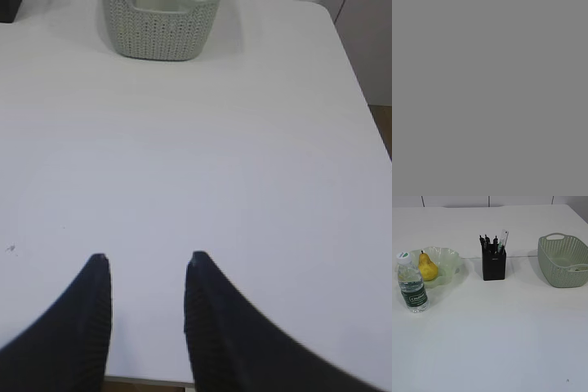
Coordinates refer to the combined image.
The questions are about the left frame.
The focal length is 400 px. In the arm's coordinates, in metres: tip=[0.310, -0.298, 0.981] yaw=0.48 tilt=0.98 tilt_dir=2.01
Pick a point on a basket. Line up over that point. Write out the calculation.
Basket: pixel (161, 29)
Spot straight below the gripper: (125, 364)
Offset right in the picture ≈ 0.039 m
Offset up in the picture ≈ 0.373 m
Picture right, in the arm's axes = (cos(yaw), sin(yaw)) = (cos(0.48), sin(0.48)) = (0.887, 0.462)
Picture up, in the arm's axes = (-sin(yaw), cos(yaw)) = (-0.462, 0.887)
Move = offset right × picture right + offset up × picture up = 0.039 × (0.887, 0.462) + 0.373 × (-0.462, 0.887) = (-0.138, 0.349) m
Target = tip + move = (0.310, -0.298) + (-0.138, 0.349) = (0.172, 0.051) m
Length of the move = √((-0.138)² + 0.349²) = 0.375 m
Lined up before moving (within 0.02 m)? 0.375 ≥ 0.02, so no
